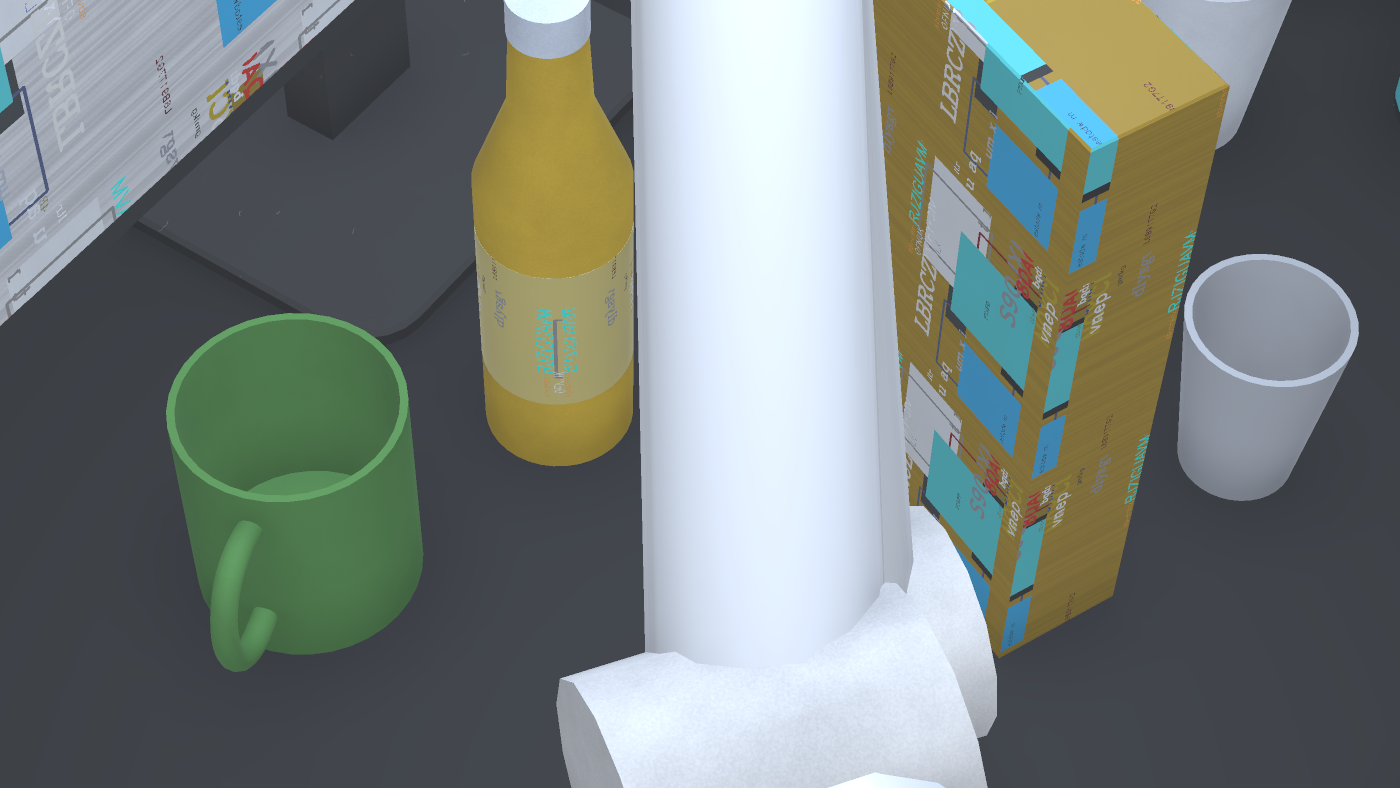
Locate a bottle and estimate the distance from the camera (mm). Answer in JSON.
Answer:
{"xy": [554, 248], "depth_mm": 1058}

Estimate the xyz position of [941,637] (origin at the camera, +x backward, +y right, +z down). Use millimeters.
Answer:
(-947, 79, 80)

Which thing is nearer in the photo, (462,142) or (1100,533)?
(1100,533)

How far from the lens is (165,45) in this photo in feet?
3.586

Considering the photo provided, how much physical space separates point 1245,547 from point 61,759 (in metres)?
0.463

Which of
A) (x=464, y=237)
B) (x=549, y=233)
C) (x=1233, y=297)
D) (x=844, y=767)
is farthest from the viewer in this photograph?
(x=464, y=237)

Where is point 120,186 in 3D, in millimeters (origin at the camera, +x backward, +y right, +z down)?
(-1111, -222, -80)

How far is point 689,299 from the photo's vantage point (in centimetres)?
75.2

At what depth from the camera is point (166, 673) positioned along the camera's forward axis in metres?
1.097

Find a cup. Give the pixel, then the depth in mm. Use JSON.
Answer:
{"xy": [1266, 340], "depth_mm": 1152}

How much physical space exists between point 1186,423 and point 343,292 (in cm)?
34.9

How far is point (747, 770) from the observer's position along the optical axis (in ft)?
2.344

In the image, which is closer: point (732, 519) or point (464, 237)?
point (732, 519)

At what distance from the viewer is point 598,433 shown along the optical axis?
3.781ft

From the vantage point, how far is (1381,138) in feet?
4.208

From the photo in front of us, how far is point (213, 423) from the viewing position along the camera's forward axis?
1099 mm

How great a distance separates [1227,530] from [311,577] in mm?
361

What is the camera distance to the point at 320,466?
45.27 inches

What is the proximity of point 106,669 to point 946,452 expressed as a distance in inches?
12.89
